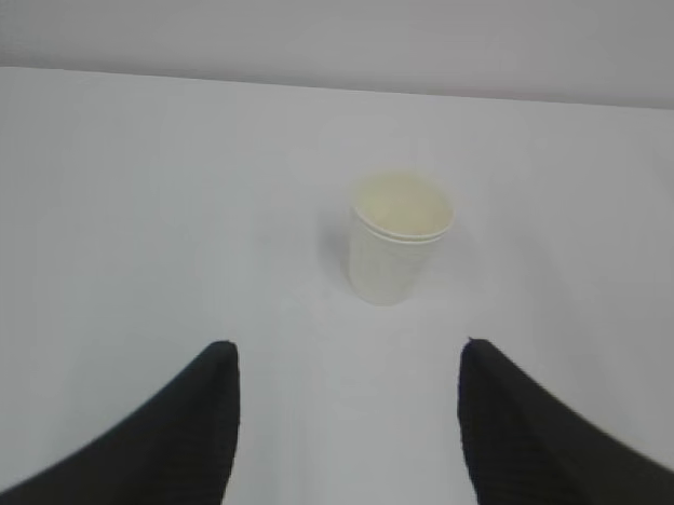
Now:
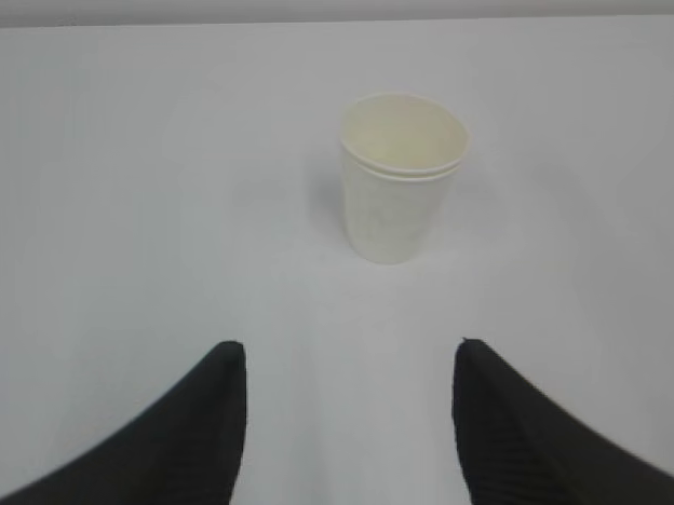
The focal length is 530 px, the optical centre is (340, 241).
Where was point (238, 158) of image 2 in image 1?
[261, 203]
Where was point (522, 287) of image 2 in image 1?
[490, 335]
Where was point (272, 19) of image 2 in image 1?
[296, 79]
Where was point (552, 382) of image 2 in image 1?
hidden
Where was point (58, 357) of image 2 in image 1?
[107, 363]
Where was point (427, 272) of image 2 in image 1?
[413, 315]
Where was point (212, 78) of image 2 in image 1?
[242, 129]
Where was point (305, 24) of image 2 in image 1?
[324, 86]
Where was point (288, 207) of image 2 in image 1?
[301, 250]
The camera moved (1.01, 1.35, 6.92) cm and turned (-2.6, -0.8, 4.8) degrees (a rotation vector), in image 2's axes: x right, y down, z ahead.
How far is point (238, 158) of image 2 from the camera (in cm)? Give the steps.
Same point in image 1: (261, 203)
Lens distortion: small
Without the rotation = (261, 203) rotated by (2.6, 0.8, -4.8) degrees = (264, 185)
Shift in y = 185 - 158 = 27 px
Pixels from centre = 185 - 241 = -56 px
Depth = (focal length * move down - pixels from centre * move ahead) / shift = (530 * 1.35 - (-56) * 6.92) / 27 = (715.5 - (-387.52)) / 27 = 1103.02 / 27 = 40.9 cm
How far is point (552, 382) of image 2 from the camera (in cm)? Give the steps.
Same point in image 1: hidden, so can't triangulate
Depth by eye: about 29.4 cm
